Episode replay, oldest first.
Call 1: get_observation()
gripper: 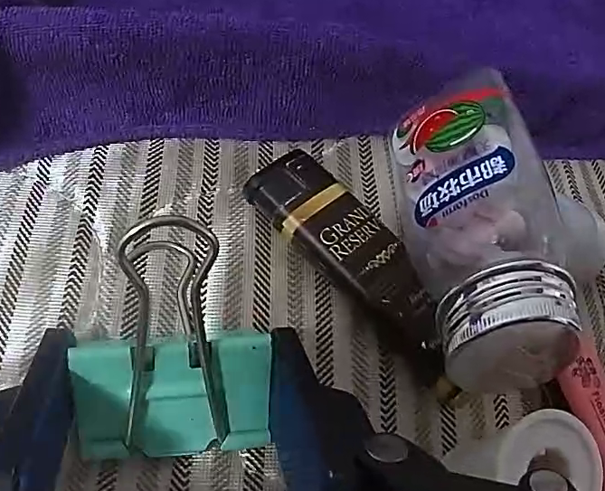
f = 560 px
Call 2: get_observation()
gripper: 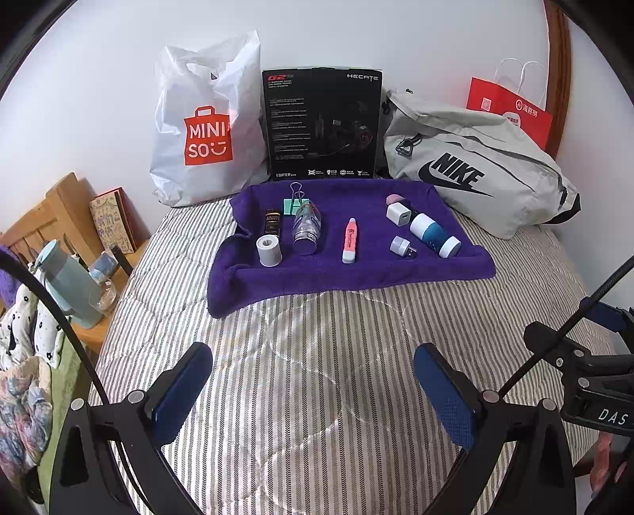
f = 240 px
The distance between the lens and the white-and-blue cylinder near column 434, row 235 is 0.307 m.
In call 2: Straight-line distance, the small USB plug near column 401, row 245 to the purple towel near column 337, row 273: 0.106 m.
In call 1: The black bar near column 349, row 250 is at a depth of 0.139 m.
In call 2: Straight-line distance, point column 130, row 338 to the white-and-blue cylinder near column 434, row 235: 0.439 m.
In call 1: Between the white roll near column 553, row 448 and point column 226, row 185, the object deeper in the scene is point column 226, row 185.
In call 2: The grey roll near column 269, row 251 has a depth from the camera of 0.300 m.
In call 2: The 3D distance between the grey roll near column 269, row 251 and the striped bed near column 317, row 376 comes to 0.161 m.
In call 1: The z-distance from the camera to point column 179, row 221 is 0.144 m.
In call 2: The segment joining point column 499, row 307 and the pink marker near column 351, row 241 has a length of 0.235 m.
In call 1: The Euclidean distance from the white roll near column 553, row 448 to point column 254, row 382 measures 0.065 m.
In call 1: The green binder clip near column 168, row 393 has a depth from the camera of 0.107 m.
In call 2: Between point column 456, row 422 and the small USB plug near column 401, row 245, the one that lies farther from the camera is the small USB plug near column 401, row 245.
